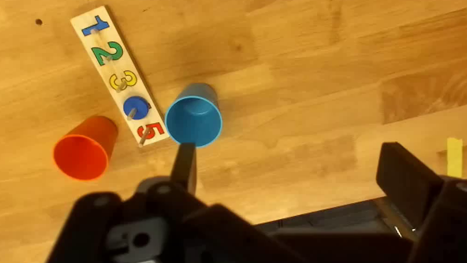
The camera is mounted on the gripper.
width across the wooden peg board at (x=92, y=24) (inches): 2
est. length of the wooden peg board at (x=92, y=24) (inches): 8
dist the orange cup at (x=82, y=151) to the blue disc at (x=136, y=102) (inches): 5
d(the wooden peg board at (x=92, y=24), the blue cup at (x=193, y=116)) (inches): 8
